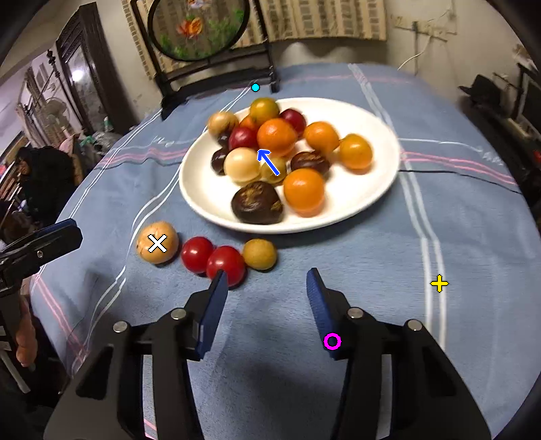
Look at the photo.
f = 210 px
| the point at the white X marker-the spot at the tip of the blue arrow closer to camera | point at the white X marker |
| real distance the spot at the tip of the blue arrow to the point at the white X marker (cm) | 16 |
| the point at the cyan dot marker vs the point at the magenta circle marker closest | point at the magenta circle marker |
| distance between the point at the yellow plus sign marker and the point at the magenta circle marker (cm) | 12 |
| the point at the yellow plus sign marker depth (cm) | 12 |
